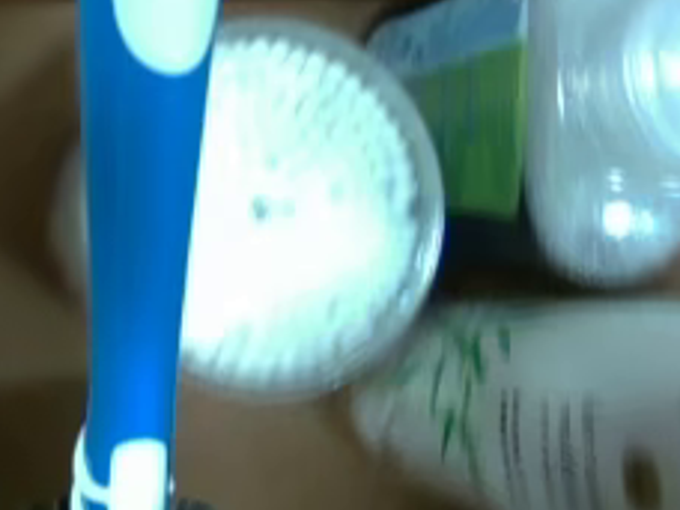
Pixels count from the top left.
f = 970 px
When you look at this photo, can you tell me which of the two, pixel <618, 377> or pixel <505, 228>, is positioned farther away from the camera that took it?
Pixel <505, 228>
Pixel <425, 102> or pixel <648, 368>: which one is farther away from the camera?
Pixel <425, 102>
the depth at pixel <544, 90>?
21.4cm
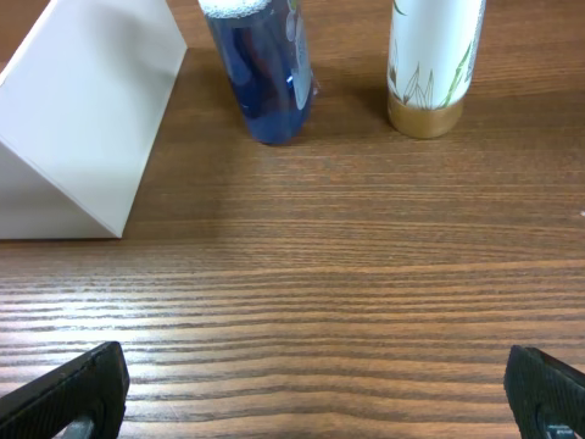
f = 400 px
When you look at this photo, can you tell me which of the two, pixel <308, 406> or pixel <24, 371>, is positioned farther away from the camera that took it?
Pixel <24, 371>
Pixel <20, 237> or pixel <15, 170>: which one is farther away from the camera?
Pixel <20, 237>
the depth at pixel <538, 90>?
25.0cm
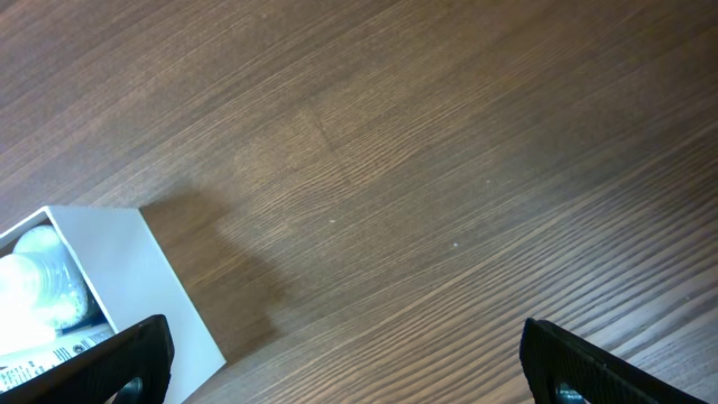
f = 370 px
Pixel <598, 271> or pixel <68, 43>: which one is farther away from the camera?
Pixel <68, 43>
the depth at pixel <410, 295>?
35.1cm
